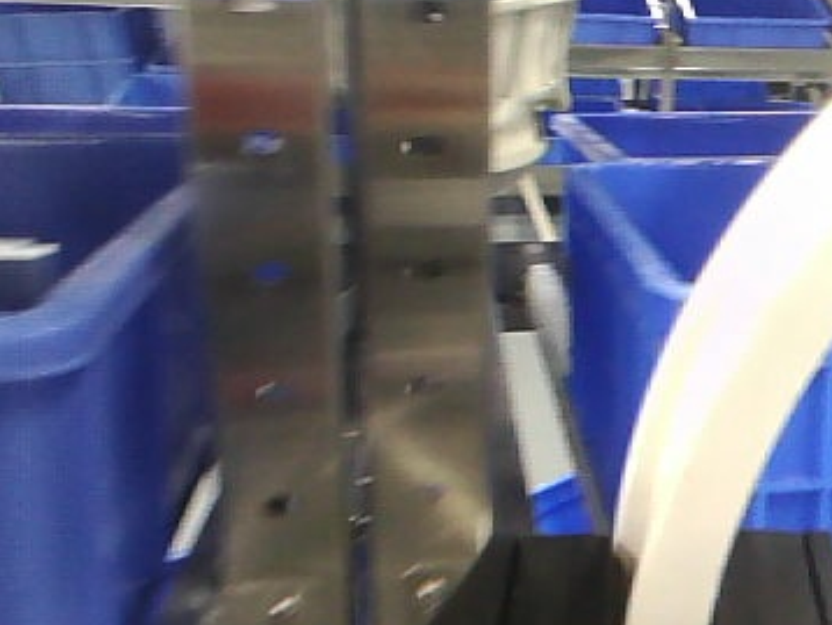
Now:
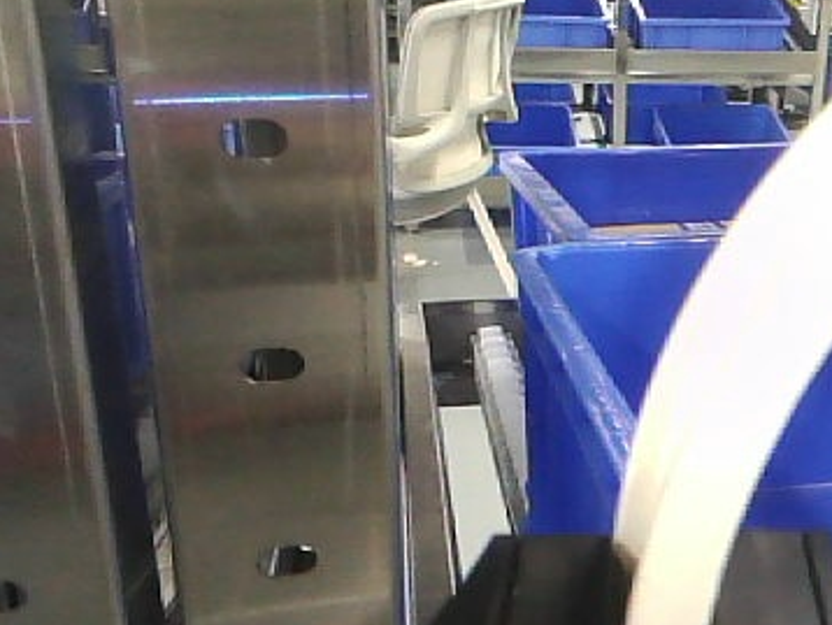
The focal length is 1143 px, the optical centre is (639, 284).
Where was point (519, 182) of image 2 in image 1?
[568, 133]
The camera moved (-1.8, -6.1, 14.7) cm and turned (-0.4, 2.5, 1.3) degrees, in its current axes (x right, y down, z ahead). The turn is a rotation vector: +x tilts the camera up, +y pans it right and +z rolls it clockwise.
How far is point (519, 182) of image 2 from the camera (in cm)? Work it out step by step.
Match in image 1: (568, 133)
Lens distortion: small
Without the rotation = (568, 133) rotated by (0.4, -2.5, -1.3) degrees = (514, 127)
Disparity in y = 127 - 182 = -55 px
Pixels from centre = 127 - 284 = -157 px
Depth = (focal length * move down - pixels from centre * move ahead) / disparity = (1143 * (-6.1) - (-157) * 14.7) / (-55) = (-6972.3 - (-2307.9)) / (-55) = -4664.4 / (-55) = 84.8 cm
